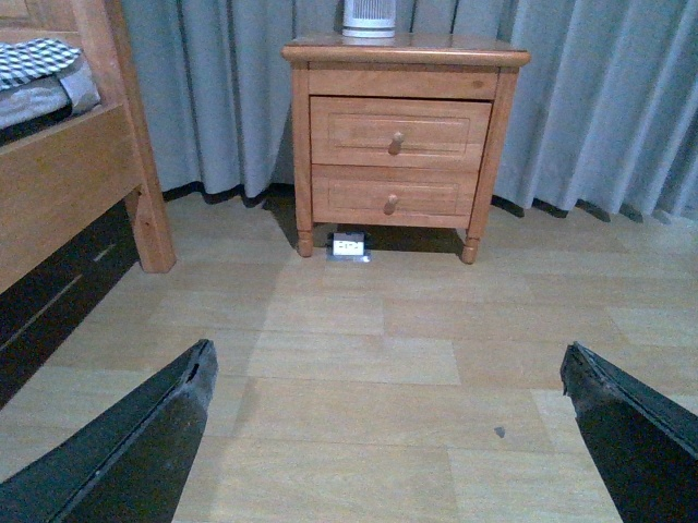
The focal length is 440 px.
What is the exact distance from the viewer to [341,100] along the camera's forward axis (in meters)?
0.879

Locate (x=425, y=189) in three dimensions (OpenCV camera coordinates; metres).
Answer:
(0.171, -0.175, 0.968)

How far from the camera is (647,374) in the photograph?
81.1cm

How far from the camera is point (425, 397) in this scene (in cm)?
75.2

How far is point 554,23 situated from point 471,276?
0.625 meters

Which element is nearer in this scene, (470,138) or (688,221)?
(470,138)

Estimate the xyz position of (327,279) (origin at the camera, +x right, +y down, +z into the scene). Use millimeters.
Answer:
(-51, 28, 1055)

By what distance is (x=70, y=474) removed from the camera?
62mm

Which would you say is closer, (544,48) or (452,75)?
(452,75)

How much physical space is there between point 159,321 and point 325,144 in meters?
0.513

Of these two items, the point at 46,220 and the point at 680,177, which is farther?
the point at 680,177

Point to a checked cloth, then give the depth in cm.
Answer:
(38, 60), 66.5 cm

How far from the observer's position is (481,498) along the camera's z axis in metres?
0.599

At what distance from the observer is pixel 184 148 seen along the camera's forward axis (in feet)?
4.153

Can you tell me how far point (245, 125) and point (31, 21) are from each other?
0.493 m

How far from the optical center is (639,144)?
3.739ft

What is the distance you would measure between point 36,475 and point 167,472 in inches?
0.90

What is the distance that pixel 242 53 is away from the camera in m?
1.058
